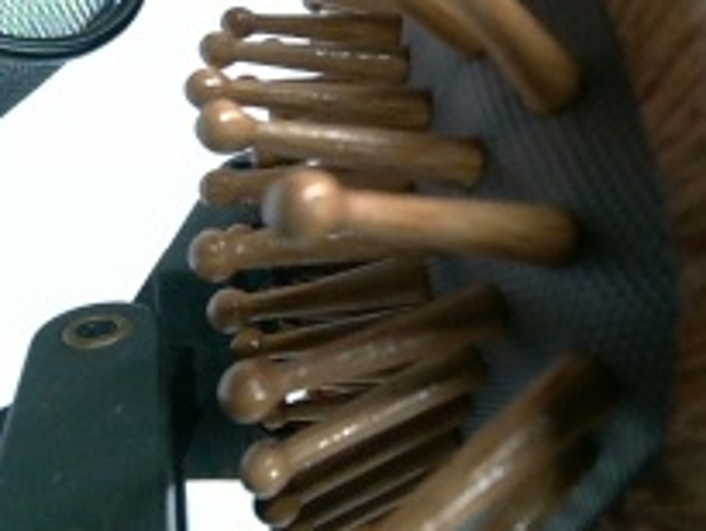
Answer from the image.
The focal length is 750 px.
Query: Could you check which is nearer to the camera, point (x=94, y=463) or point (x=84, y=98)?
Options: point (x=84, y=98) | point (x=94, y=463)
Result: point (x=94, y=463)
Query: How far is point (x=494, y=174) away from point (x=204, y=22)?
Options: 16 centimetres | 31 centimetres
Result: 31 centimetres
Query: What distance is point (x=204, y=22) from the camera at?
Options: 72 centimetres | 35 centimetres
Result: 35 centimetres
